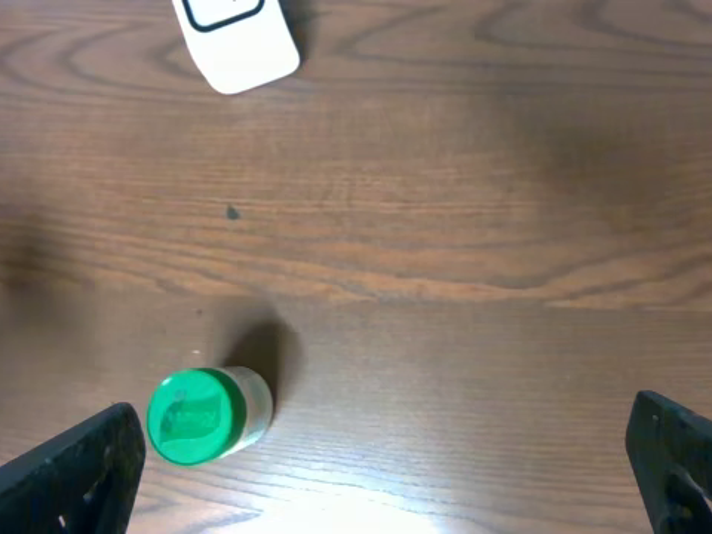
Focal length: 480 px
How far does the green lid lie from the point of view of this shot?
317mm
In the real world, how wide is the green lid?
63mm
